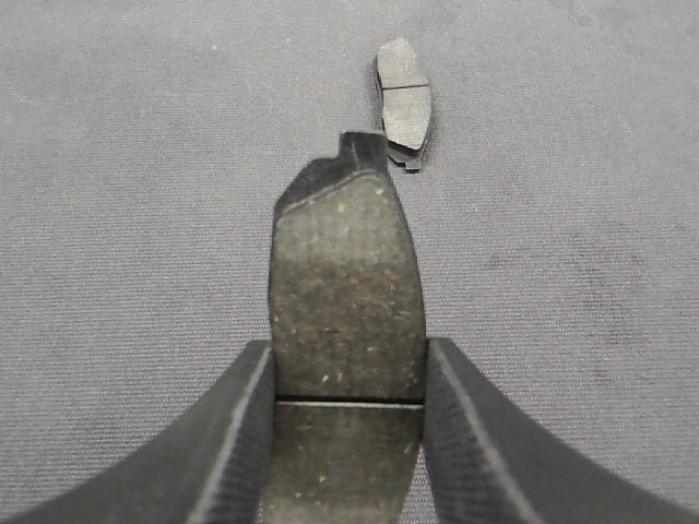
Query: How far into the scene is point 80,146, counting from the camera (inches)? No need to be exact. Leave out the unit.
Result: 14
Query: How far into the scene is point 417,306, counting from the camera (inches)? No need to be exact. Leave out the unit.
Result: 5
Query: How far into the scene is point 617,121, counting from the camera (inches)? No need to be exact. Leave out the unit.
Result: 15
Query: How far into the scene is point 120,433, counting from the camera (inches)? No need to be exact. Leave out the unit.
Result: 11
Query: How far into the scene is point 570,423, counting from the camera (inches)? No need to be exact. Leave out the unit.
Result: 11
